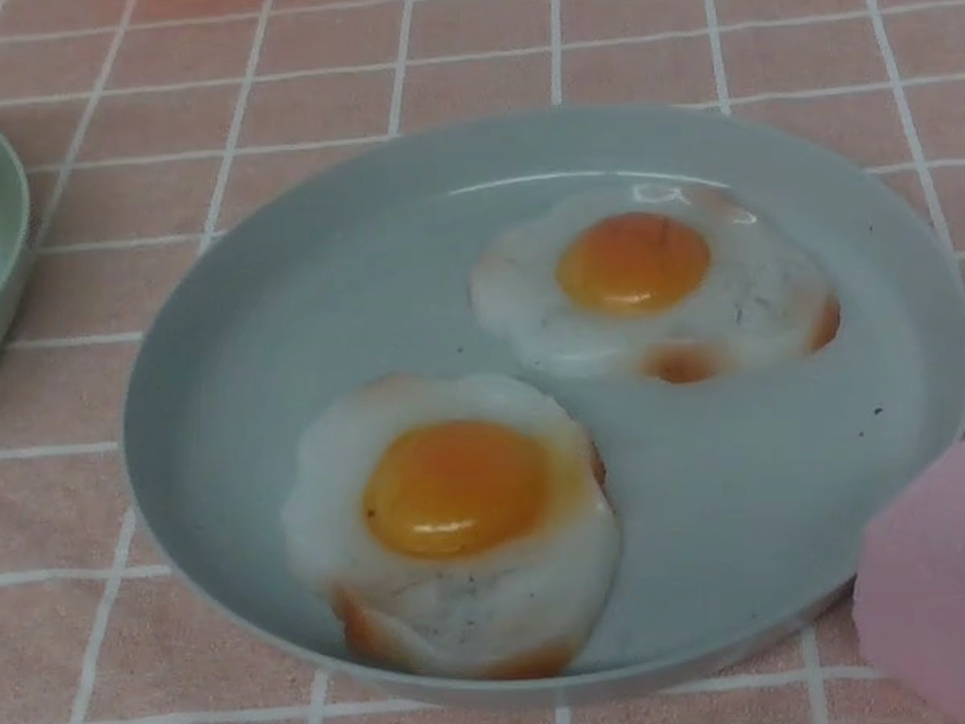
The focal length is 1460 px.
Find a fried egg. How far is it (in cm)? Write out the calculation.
Pixel: (446, 518)
Opposite edges: (282, 526), (616, 526)
Apparent size = 616 - 282 = 334 px
Actual size ≈ 7.0 cm
Depth = focal length * actual size / apparent size = 1460 * 7.0 / 334 = 30.6 cm
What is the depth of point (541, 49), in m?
0.446
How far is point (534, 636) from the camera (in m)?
0.282
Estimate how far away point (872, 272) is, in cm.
34.5
